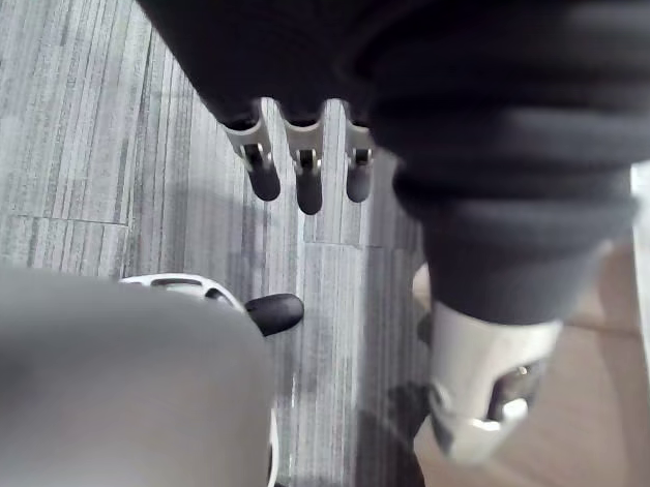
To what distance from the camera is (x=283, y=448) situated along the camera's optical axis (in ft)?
1.814

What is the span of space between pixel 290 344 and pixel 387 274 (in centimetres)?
23.2

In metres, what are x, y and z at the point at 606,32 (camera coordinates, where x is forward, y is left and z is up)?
(0.038, -0.035, 0.026)

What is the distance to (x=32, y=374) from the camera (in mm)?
72

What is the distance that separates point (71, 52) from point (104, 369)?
2.261 feet

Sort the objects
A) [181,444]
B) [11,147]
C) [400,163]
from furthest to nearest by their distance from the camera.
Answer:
1. [11,147]
2. [181,444]
3. [400,163]

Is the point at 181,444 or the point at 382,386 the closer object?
the point at 181,444

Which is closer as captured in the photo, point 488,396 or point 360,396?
point 488,396

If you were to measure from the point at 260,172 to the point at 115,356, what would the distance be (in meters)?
0.106

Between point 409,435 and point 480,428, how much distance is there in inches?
24.43

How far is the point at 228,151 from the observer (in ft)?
1.850

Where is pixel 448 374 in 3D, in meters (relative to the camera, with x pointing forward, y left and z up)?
(0.070, -0.028, -0.030)

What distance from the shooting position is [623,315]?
0.771ft

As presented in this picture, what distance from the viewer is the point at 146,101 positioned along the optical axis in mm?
555

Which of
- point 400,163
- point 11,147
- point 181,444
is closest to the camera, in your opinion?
point 400,163

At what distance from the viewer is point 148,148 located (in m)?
0.544

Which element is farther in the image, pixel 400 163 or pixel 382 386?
pixel 382 386

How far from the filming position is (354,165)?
0.161m

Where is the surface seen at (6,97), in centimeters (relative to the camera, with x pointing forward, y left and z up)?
(51.9, 51.9, 23.8)

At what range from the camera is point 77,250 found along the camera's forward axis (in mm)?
499

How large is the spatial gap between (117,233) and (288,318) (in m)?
0.311

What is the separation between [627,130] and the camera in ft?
0.148

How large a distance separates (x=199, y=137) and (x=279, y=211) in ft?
0.615
